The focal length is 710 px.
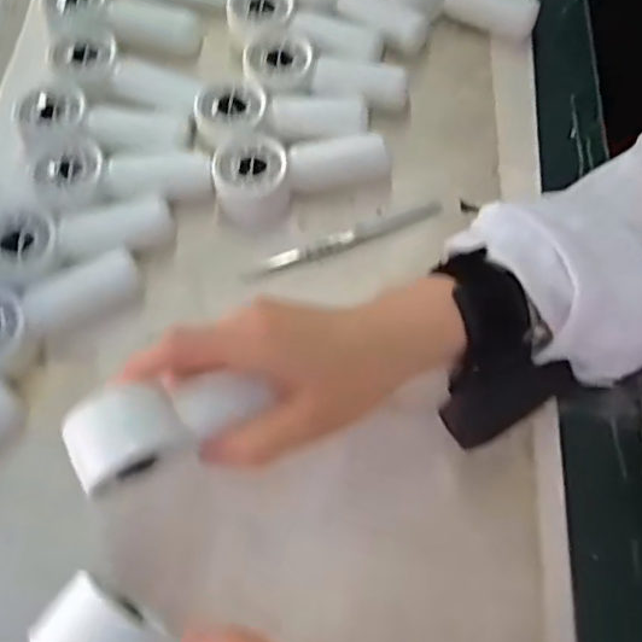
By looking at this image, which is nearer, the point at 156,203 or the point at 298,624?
the point at 298,624

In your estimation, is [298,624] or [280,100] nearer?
[298,624]

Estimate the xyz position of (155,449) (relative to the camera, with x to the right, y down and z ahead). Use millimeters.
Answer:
(-70, 53, 310)

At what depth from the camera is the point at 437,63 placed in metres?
0.484

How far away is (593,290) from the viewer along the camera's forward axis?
34.6 cm

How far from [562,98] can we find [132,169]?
0.296 meters

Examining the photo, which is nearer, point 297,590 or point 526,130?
point 297,590

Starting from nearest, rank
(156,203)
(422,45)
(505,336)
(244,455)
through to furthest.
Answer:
(244,455) → (505,336) → (156,203) → (422,45)

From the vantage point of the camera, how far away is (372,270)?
438 mm

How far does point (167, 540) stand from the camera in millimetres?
398

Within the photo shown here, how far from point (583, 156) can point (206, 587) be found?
346mm

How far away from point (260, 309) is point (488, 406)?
0.130 m

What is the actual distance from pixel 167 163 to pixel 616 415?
305mm

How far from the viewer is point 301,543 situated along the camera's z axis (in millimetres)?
395

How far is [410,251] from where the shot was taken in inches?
17.27

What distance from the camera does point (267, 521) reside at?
400 mm

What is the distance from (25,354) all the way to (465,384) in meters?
0.250

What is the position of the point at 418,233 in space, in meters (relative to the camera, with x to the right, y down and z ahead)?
(0.061, -0.056, 0.441)

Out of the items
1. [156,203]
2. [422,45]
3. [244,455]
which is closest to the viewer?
[244,455]

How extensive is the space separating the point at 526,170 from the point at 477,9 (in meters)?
0.125

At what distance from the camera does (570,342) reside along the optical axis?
0.357 m

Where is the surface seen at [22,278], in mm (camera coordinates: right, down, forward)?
(-171, -26, 414)

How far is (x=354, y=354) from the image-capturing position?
33.2 centimetres
